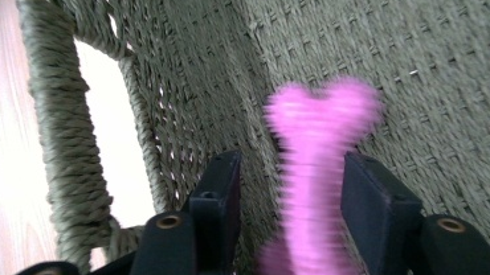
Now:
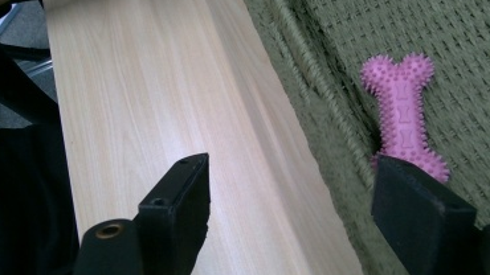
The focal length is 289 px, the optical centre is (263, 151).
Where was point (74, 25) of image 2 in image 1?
out of view
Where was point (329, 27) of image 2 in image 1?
[259, 28]
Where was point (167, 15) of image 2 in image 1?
hidden
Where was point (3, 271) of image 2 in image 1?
out of view
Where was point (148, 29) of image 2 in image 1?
hidden
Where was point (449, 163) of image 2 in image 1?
hidden
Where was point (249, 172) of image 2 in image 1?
hidden
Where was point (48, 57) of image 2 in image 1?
hidden
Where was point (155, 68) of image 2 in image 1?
hidden
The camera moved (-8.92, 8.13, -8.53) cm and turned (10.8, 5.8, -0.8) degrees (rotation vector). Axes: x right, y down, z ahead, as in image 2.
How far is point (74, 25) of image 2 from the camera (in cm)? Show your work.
In image 1: out of view, so can't triangulate
Depth by eye ≈ 36.4 cm
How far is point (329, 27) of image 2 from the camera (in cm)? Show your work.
In image 1: (259, 28)
Lens distortion: small
Corrected for the turn = (259, 28) rotated by (-10.8, -5.8, 0.8) degrees = (232, 87)
Parallax in x = 232 − 329 = -97 px
Pixels from centre = 232 − 263 = -31 px
Depth = (focal length × move right − pixels from centre × move ahead) ÷ parallax = (289 × (-8.92) − (-31) × (-8.53)) ÷ (-97) = (-2577.88 − 264.43) ÷ (-97) = -2842.31 ÷ (-97) = 29.3 cm
